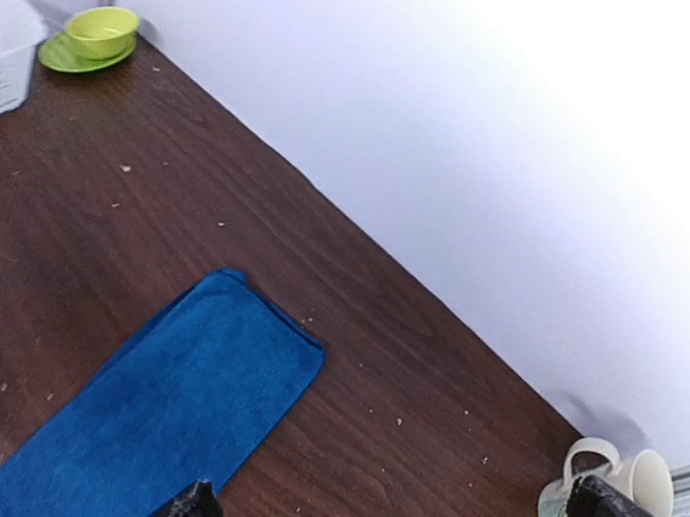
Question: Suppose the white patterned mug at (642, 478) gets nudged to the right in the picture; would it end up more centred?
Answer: No

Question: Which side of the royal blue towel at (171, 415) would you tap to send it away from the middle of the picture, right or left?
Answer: Right

